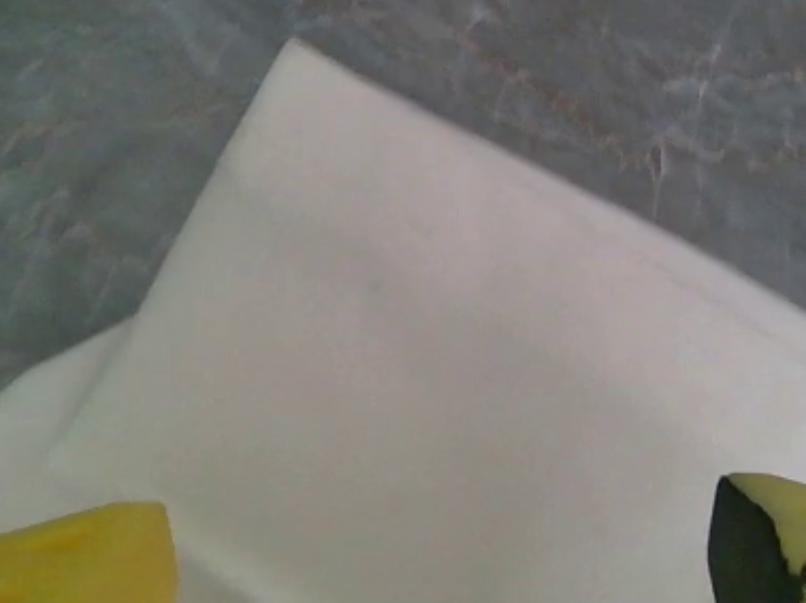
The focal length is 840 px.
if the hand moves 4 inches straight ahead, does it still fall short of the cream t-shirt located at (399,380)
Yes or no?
no
